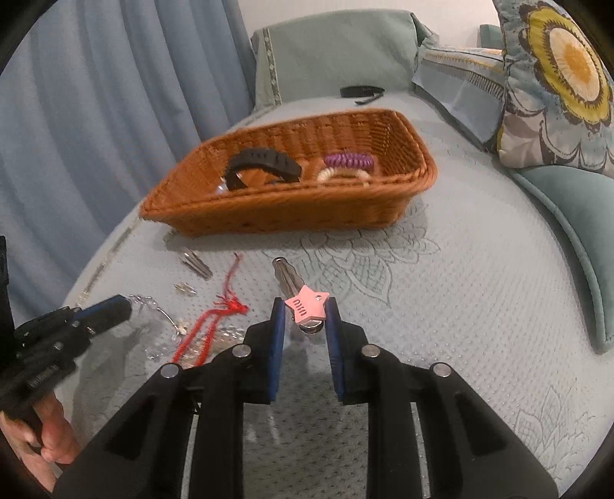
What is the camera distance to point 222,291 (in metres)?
0.186

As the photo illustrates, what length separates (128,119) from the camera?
45.9 centimetres

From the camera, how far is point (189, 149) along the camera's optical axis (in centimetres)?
69.9

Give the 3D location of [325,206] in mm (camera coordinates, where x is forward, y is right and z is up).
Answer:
(174, 14, 32)

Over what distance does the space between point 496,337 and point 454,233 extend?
100mm

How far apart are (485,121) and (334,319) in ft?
1.478

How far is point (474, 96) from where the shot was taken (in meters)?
0.313

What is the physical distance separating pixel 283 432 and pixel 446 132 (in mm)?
526

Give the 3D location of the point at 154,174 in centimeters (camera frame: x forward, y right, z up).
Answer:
(60.1, -47.2, 23.1)

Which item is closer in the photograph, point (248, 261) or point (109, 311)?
point (109, 311)

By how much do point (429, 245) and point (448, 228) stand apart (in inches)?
1.28

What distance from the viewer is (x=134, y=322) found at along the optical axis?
180 mm

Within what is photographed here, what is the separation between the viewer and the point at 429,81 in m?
0.584

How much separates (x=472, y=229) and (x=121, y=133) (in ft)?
2.647

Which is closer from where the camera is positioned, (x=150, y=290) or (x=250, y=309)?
(x=250, y=309)

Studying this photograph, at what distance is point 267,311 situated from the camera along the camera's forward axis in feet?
0.538

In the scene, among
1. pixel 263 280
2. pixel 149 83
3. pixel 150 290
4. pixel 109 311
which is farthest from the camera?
pixel 149 83

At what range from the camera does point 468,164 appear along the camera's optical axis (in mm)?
268

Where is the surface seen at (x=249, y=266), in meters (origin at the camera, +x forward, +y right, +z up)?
(0.199, -0.049, -0.015)

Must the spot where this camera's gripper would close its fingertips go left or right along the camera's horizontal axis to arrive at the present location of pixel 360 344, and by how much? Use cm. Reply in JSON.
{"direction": "right", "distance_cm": 2.0}

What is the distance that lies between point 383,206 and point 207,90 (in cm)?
88.0

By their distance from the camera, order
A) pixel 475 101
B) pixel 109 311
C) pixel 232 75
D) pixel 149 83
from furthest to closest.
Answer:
1. pixel 232 75
2. pixel 149 83
3. pixel 475 101
4. pixel 109 311

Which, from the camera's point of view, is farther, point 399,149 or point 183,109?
point 183,109

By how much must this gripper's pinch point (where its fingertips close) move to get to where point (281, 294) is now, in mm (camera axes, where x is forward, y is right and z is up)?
(43, -19, 3)

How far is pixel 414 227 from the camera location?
19.4 cm

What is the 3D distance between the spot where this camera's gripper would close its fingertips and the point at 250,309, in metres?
0.058

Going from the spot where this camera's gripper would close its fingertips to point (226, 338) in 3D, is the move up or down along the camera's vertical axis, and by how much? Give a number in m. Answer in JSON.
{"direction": "down", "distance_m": 0.027}
